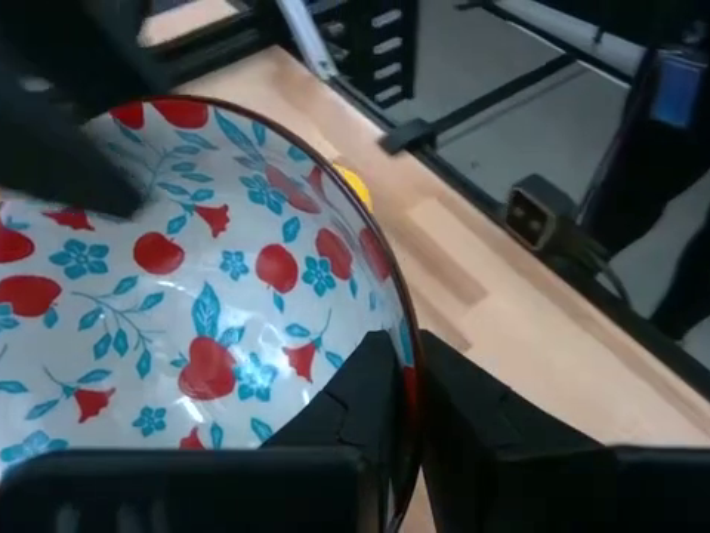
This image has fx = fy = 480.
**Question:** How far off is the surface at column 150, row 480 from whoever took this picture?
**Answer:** 3.5 cm

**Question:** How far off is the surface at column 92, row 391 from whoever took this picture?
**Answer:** 14.2 cm

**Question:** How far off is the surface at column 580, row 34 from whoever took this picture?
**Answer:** 205.0 cm

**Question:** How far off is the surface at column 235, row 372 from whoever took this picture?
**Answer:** 15.3 cm

